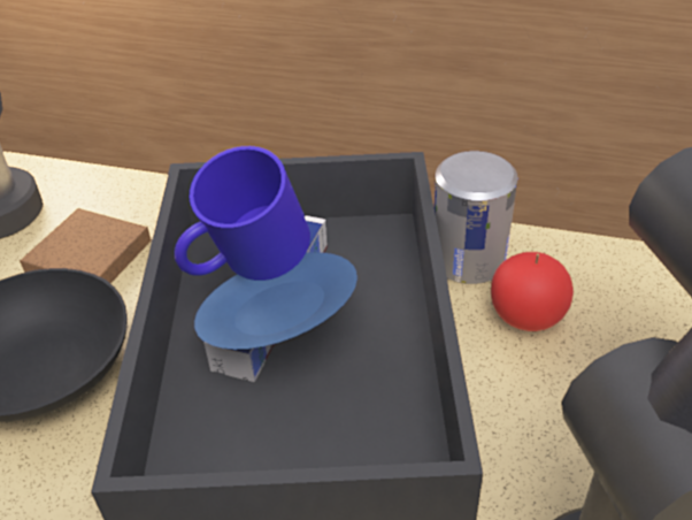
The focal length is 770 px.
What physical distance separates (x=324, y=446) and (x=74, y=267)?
1.060 ft

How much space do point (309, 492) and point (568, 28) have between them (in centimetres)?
68.5

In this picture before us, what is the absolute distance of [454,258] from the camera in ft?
2.397

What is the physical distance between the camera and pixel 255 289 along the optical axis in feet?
2.259

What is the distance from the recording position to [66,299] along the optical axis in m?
0.728

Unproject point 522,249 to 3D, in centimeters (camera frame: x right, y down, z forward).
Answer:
(18.0, -1.1, 78.8)

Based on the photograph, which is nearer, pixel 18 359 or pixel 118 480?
pixel 118 480

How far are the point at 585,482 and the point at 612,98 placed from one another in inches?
22.76

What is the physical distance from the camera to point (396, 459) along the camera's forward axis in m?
0.603

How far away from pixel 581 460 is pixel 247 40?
2.440 feet

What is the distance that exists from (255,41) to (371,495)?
0.742 metres

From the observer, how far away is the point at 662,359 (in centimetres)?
39.5

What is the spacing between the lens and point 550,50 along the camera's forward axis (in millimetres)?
974

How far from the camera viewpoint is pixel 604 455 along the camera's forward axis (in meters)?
0.391

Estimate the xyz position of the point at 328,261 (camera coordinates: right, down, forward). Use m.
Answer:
(-0.016, 0.002, 0.682)

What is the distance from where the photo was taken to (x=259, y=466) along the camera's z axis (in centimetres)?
60.3

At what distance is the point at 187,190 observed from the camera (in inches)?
31.62

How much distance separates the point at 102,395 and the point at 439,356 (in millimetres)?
291

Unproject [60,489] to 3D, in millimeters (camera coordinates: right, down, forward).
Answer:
(-222, 178, 598)
